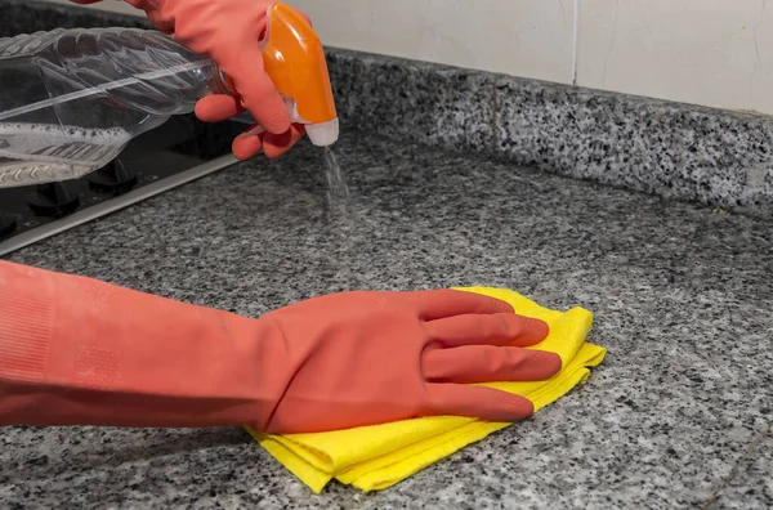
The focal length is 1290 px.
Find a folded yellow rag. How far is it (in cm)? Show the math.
Location: (441, 432)
Edge pixels: (299, 478), (598, 347)
Apparent size = sqrt((598 - 299)**2 + (478 - 347)**2) = 326 px
True size ~ 19.0 cm
Distance = focal length * true size / apparent size = 1290 * 19.0 / 326 = 75.2 cm
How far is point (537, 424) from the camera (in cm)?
77.9
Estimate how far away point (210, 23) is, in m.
0.93
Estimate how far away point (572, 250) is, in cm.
98.5
